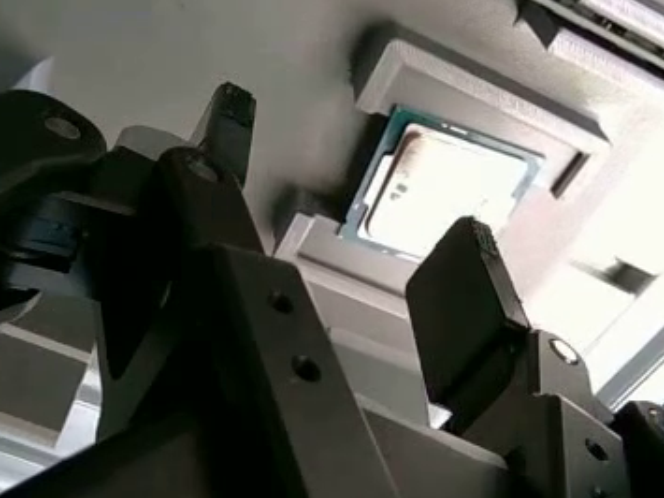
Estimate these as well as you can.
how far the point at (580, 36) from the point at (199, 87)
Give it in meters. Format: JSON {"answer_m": 0.085}
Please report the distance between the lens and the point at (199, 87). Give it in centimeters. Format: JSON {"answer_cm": 17.6}
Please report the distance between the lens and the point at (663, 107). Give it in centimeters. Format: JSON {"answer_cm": 18.0}
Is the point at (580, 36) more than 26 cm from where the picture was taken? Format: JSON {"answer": false}
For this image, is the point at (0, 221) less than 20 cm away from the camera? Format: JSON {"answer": true}
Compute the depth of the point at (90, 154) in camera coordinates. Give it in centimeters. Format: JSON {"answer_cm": 10.5}
